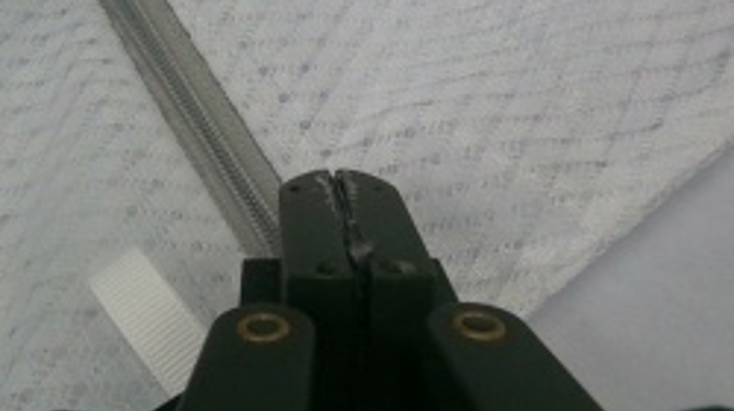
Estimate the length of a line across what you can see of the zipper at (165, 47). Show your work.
True span ≈ 1.3 cm
Edge pixels: (135, 66), (186, 36)
Apparent span = √((186 − 135)² + (66 − 36)²) = 59 px
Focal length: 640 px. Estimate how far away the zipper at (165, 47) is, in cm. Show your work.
Distance from the camera = focal length × true span ÷ apparent span = 640 × 1.3 ÷ 59 = 14.1 cm
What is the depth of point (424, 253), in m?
0.076
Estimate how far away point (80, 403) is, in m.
0.095
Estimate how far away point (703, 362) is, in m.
0.098
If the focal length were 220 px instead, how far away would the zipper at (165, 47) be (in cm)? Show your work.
Distance from the camera = focal length × true span ÷ apparent span = 220 × 1.3 ÷ 59 = 4.8 cm
